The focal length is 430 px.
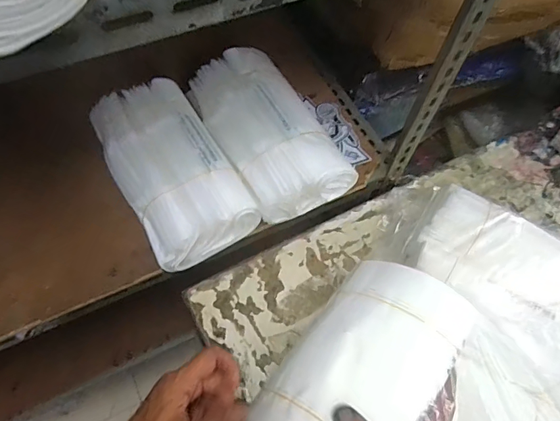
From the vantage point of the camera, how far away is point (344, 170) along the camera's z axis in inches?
23.50

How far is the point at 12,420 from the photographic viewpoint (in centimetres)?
87.2

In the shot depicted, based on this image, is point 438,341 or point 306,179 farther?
point 306,179

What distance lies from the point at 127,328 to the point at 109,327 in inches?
1.47

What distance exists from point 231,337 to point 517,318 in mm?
359

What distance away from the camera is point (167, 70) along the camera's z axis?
824mm

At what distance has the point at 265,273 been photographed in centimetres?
63.5

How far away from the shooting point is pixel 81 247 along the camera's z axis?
594 millimetres

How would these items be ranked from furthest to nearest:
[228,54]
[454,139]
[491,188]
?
[454,139], [491,188], [228,54]

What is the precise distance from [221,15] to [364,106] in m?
0.665

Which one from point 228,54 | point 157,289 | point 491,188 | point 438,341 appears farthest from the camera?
point 157,289

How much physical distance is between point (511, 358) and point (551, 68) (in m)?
0.785

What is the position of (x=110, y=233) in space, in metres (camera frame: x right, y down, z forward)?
(-0.237, 0.033, 0.604)

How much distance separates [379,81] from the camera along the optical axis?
0.884 metres

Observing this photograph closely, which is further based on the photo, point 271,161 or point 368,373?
point 271,161

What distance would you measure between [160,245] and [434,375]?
0.343 meters

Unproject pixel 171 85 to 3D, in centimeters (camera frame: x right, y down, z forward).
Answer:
(-15.7, -18.1, 62.8)

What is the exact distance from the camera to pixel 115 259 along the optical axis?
59.1 cm

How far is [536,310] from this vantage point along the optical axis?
0.515 metres

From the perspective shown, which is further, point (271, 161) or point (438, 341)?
point (271, 161)

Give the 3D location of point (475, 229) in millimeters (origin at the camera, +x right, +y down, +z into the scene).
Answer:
(249, 24, 552)

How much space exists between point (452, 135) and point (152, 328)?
0.969 metres

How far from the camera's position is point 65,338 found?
2.965 feet
